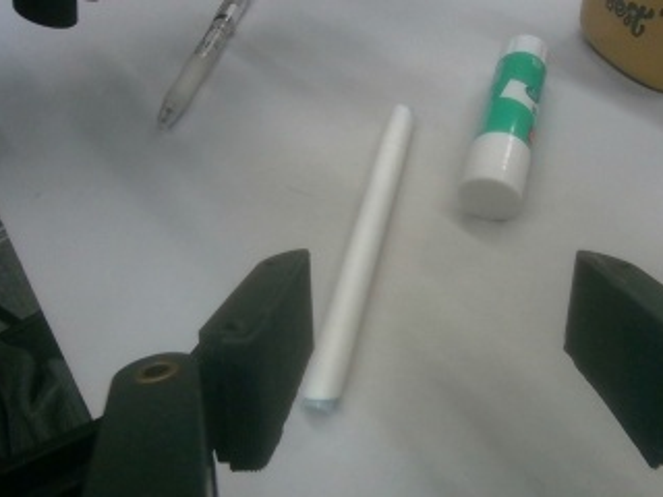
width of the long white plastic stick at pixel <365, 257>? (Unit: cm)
~1.3 cm.

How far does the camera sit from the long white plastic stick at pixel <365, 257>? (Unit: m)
~0.180 m.

